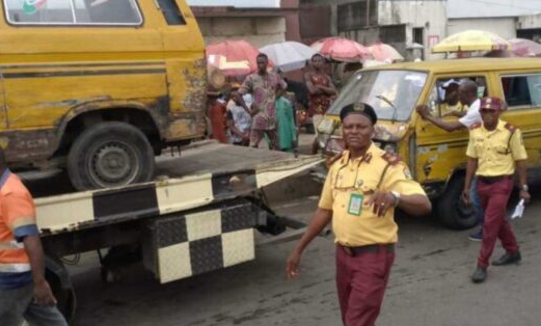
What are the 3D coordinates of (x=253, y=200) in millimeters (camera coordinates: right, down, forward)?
(-142, 326, 5486)

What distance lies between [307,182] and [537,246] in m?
3.45

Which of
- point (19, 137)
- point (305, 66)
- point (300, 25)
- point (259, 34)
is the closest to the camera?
point (19, 137)

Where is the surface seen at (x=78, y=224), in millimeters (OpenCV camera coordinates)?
(-1286, 415, 4327)

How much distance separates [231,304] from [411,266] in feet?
5.83

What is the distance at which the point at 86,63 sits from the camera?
4839mm

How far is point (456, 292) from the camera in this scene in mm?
5070

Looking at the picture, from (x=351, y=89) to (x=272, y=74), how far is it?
5.42ft

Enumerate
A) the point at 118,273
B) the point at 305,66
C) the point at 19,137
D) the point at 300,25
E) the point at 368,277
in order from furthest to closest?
the point at 300,25 > the point at 305,66 > the point at 118,273 > the point at 19,137 > the point at 368,277

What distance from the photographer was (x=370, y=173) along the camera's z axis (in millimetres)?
3227

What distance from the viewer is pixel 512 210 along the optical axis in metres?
7.69

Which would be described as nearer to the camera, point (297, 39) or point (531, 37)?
point (297, 39)

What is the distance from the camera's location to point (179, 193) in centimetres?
474

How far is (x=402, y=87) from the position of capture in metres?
6.80

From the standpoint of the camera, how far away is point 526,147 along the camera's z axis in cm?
727

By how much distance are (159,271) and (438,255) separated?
2796mm

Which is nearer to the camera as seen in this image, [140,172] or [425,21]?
[140,172]

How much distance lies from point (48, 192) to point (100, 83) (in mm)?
1140

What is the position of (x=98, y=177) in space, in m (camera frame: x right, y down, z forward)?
(-1.32, 0.11, 4.96)

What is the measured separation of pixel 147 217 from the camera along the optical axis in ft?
15.3

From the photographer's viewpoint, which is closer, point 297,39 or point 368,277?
point 368,277

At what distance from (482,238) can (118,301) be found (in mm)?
3334

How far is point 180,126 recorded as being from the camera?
5281 mm
